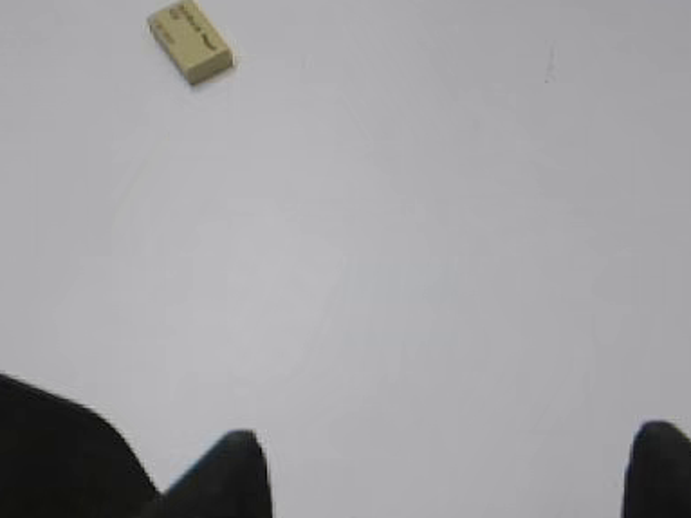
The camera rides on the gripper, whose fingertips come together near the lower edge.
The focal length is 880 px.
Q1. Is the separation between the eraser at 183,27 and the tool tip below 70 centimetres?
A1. Yes.

